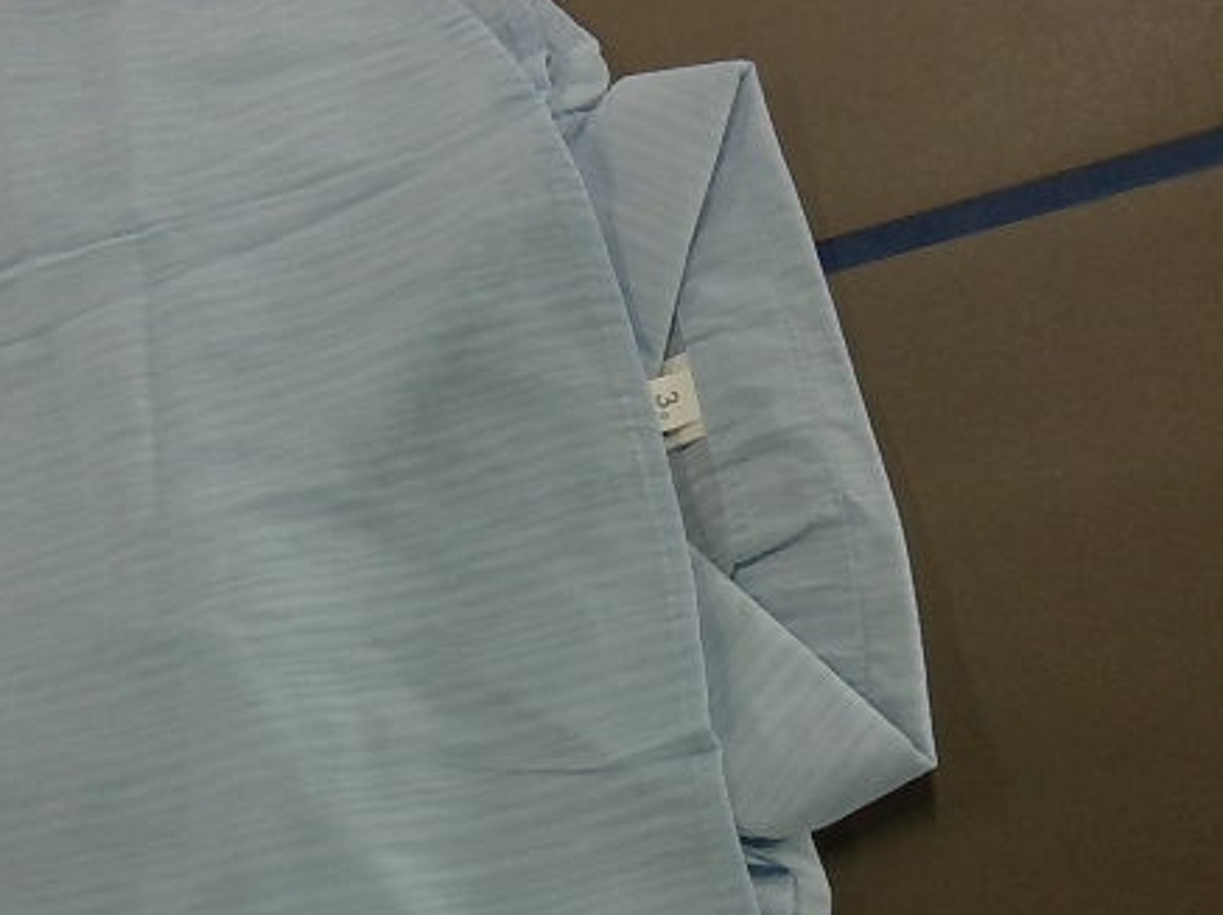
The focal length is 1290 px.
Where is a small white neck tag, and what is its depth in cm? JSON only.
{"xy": [670, 393], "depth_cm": 34.4}
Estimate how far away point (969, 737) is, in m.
0.306
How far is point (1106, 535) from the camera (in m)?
0.307
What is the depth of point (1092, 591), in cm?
30.5
